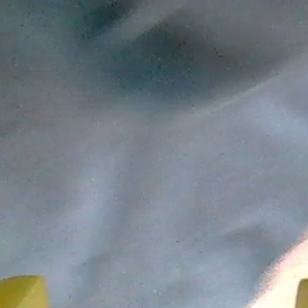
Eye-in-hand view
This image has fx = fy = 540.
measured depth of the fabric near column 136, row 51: 0.182 m.
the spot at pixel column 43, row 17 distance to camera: 0.160 m.
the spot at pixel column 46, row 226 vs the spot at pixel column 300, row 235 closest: The spot at pixel column 46, row 226.
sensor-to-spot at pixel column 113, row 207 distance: 0.211 m.
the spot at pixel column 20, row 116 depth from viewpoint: 0.172 m.
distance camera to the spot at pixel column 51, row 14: 0.161 m.
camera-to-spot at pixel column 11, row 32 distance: 0.158 m.
